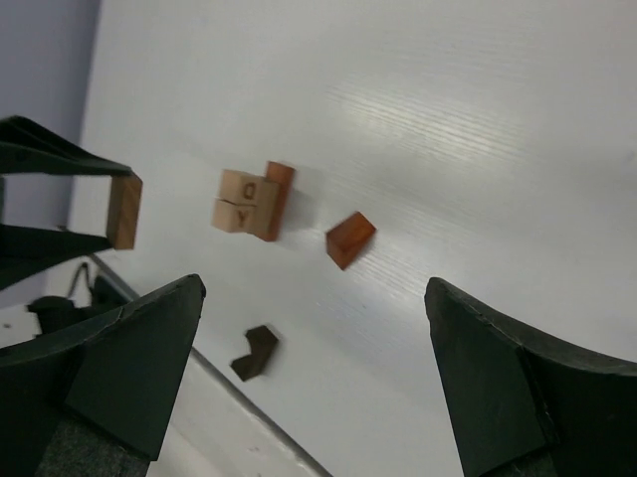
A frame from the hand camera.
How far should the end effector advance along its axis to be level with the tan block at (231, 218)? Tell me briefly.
The tan block at (231, 218): 18.6cm.

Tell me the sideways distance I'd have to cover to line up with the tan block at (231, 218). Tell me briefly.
That's 9.3cm to the left.

